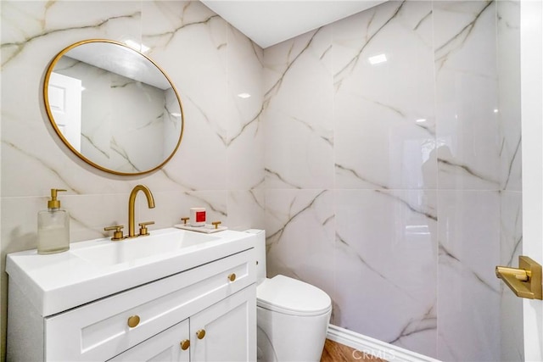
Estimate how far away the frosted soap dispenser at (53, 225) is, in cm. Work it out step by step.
Edge pixels: (53, 188), (53, 253)
True size ≈ 23.2 cm
Size in the image = 253 − 188 = 65 px
Focal length ≈ 240 px
Distance = focal length × true size ÷ size in the image = 240 × 23.2 ÷ 65 = 85.7 cm
